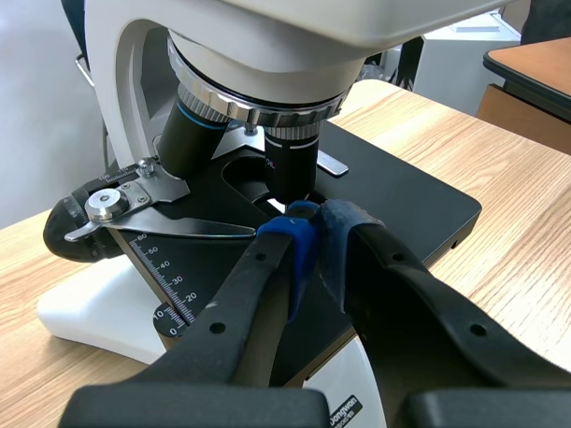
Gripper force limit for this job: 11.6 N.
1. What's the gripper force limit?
11.6 N
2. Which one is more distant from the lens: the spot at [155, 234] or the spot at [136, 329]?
The spot at [136, 329].
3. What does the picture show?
A gripper with blue-tipped fingers reaches toward the stage of a microscope standing on a light wooden table.
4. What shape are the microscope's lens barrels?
Roughly cylindrical
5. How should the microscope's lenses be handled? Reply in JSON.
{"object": "microscope lenses", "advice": "Avoid touching or bumping the glass, and keep the gripper clear when moving nearby."}
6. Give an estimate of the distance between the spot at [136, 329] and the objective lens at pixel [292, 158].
About 20.2 centimetres.
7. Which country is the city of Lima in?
Peru
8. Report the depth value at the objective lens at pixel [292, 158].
About 14.4 centimetres.
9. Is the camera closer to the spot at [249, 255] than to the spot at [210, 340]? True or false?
False.
